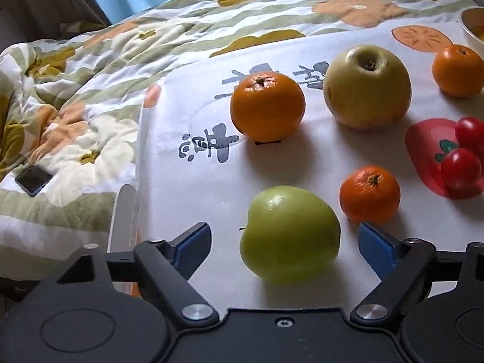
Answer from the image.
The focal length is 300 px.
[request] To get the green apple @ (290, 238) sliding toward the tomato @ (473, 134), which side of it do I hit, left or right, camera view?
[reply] Left.
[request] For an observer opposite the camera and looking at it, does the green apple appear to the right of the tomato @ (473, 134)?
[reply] Yes.
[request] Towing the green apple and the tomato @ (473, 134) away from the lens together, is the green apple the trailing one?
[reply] Yes.
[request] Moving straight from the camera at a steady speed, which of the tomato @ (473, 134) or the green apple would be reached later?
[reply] The tomato.
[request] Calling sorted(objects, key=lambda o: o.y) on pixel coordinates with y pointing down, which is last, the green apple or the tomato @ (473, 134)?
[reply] The green apple.
